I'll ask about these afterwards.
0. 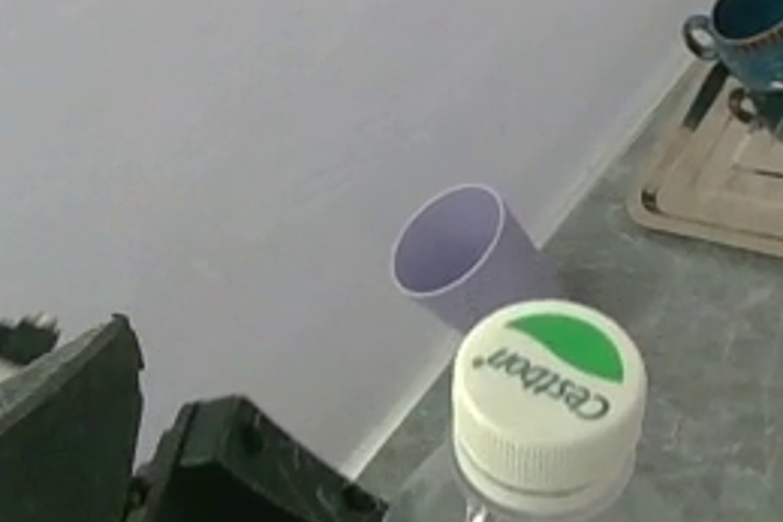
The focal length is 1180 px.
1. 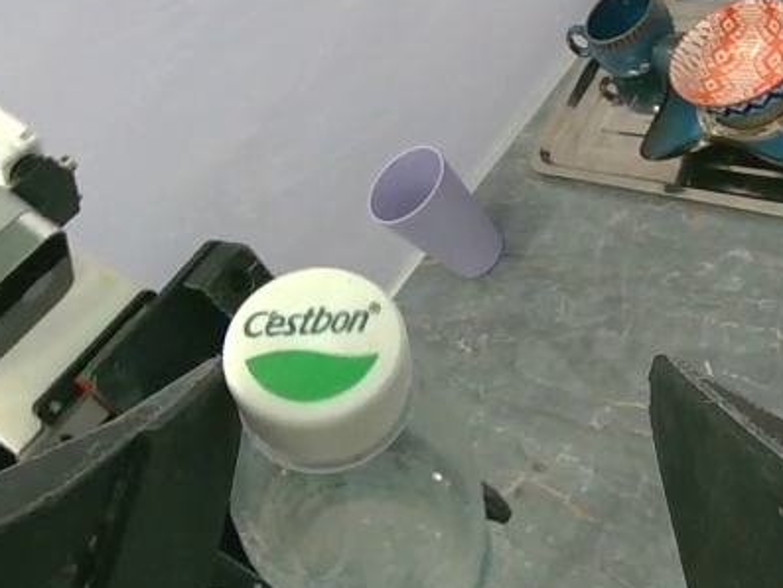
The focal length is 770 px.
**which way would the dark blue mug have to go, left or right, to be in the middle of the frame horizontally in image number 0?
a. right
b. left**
b

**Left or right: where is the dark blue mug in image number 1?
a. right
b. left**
a

